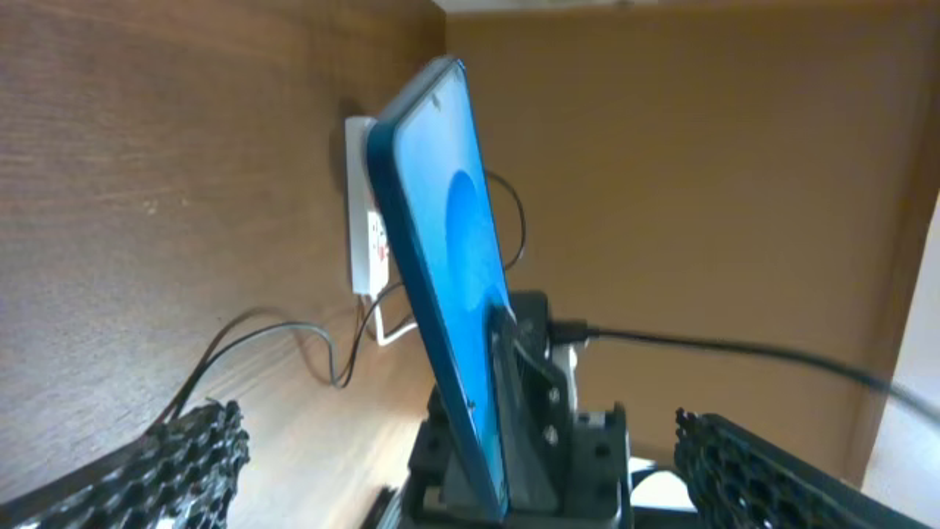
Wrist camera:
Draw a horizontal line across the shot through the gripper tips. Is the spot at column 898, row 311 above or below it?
above
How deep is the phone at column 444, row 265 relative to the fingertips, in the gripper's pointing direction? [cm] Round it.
4
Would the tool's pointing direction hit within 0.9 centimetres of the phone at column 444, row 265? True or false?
false
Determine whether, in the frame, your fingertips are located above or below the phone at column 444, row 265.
below
